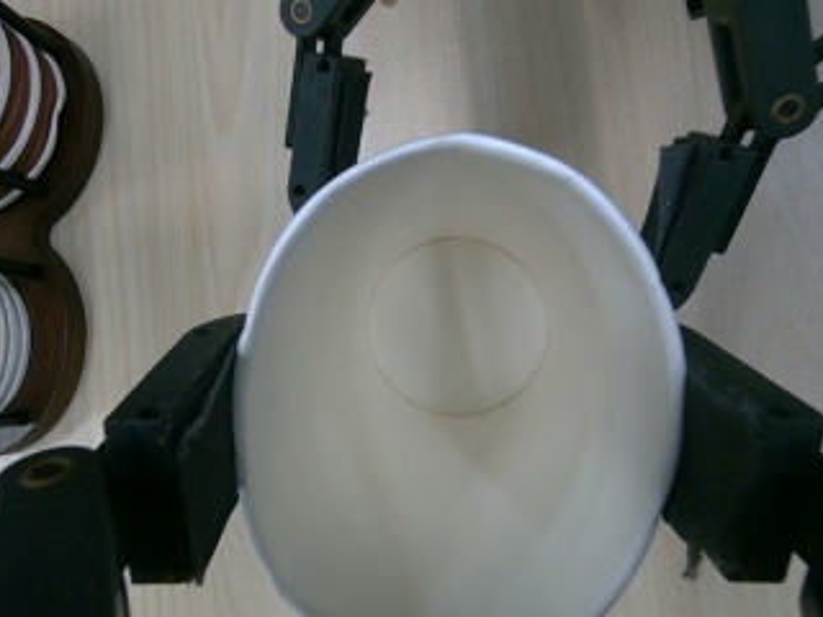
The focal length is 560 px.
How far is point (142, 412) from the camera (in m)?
0.068
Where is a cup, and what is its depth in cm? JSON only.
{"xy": [461, 386], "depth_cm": 11.9}
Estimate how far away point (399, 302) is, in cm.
11.5
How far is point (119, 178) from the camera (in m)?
0.253
